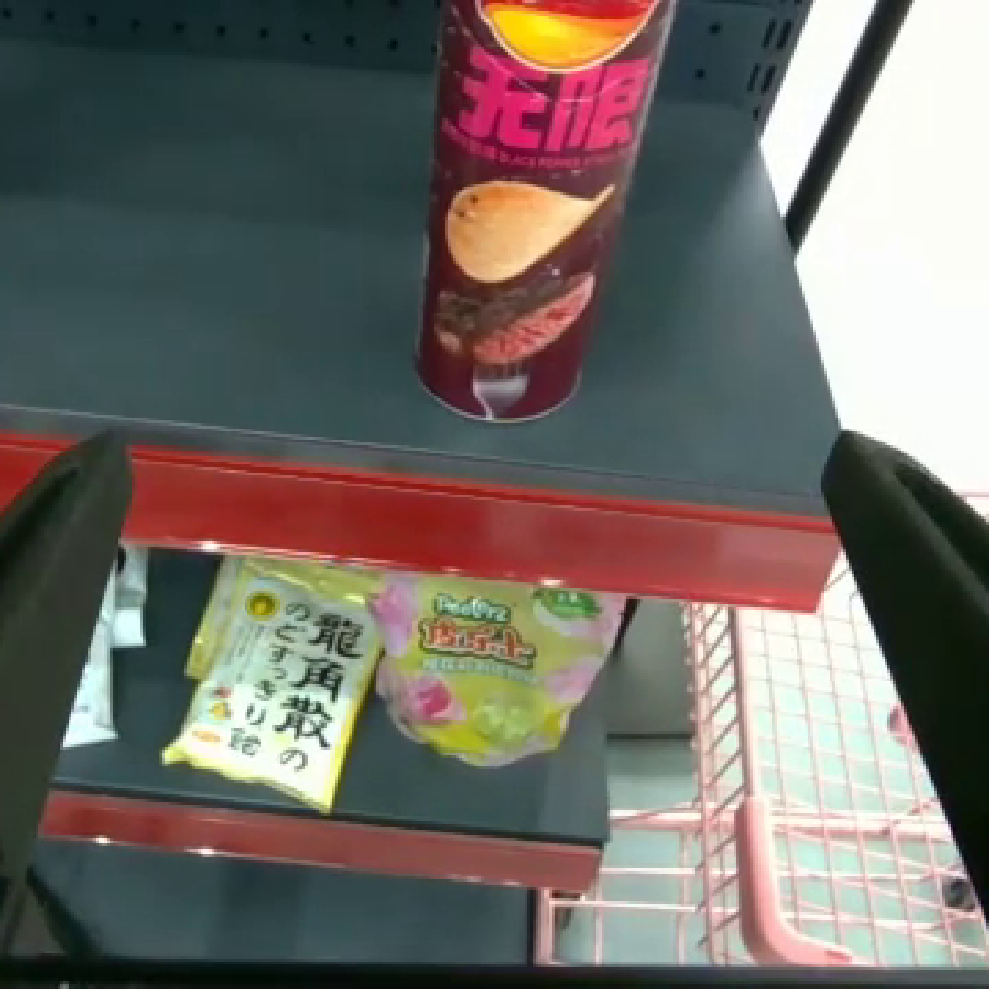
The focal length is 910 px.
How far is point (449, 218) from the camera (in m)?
0.283
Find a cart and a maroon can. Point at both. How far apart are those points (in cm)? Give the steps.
Cart: at (825, 754), depth ≈ 119.7 cm
Maroon can: at (550, 59), depth ≈ 23.3 cm
Gap across the image ≈ 68.9 cm
Depth gap = 119.7 - 23.3 = 96.4 cm
Total distance = sqrt(gap across the image^2 + depth gap^2) = sqrt(68.9^2 + 96.4^2) = 118.5 cm
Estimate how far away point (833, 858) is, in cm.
109.7
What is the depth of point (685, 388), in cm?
35.8
